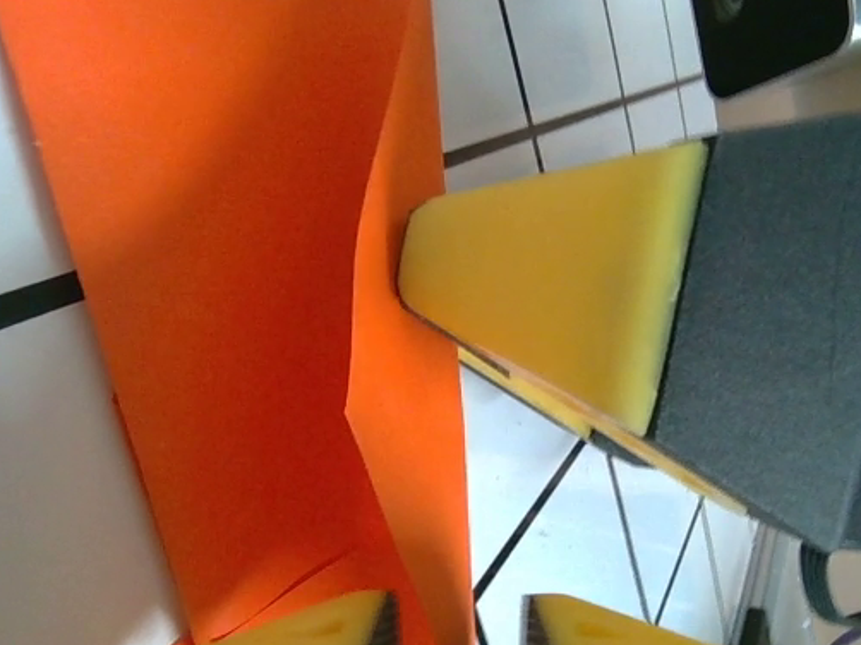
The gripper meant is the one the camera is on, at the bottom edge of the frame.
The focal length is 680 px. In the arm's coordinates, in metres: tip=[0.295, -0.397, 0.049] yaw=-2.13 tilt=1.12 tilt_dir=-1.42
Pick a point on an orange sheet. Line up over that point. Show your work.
Orange sheet: at (235, 124)
Where the gripper would land: (268, 599)
Error right in the image ≈ -0.014 m
Error up in the image ≈ 0.079 m
Image right, in the arm's axes = (cos(yaw), sin(yaw)) = (cos(-2.13), sin(-2.13)) = (-0.531, -0.848)
Image up, in the arm's axes = (-sin(yaw), cos(yaw)) = (0.848, -0.531)
Move = error right · image right + error up · image up = -0.014 · (-0.531, -0.848) + 0.079 · (0.848, -0.531) = (0.074, -0.030) m
New position = tip + move = (0.295, -0.397) + (0.074, -0.030) = (0.369, -0.427) m
Length of the move = √(0.074² + (-0.030)²) = 0.080 m
Lined up to begin with (within 0.02 m)? 0.080 ≥ 0.02, so no
